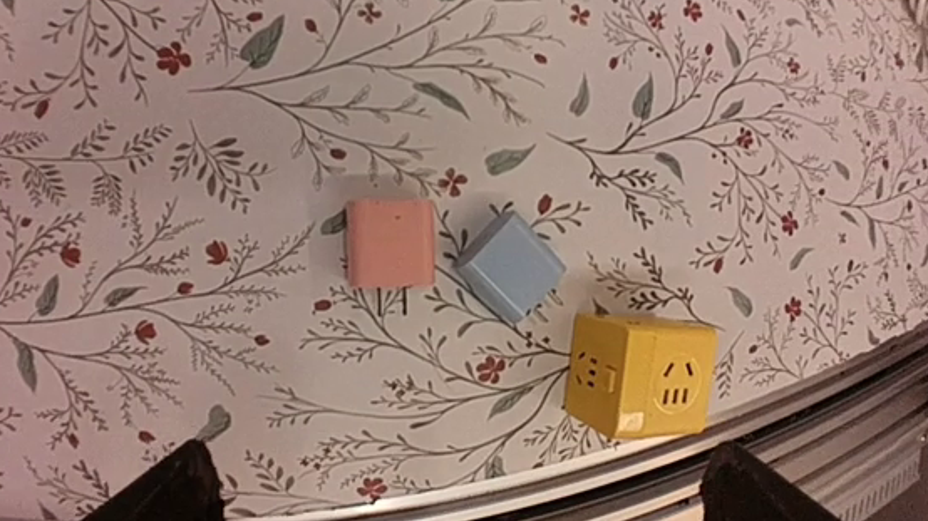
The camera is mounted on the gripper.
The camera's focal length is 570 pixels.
[request] From the camera's perspective, if the gripper moves sideways to knock the larger yellow cube @ (x=642, y=374) aside, is the gripper side farthest from the larger yellow cube @ (x=642, y=374) its right or left?
[reply] left
[request] Where would you grab the larger yellow cube @ (x=642, y=374), its right or left side, to pull it in toward the middle of the image?
[reply] left
[request] Ranked by vertical place in the image, with rank 1 nearest the top edge, which of the pink plug @ (x=391, y=242) or the larger yellow cube @ (x=642, y=374) has the lower-numbered rank?
[reply] the pink plug
[request] A curtain is raised over the photo from its bottom edge. Which of the larger yellow cube @ (x=642, y=374) or the pink plug @ (x=391, y=242) gets covered first?
[reply] the larger yellow cube
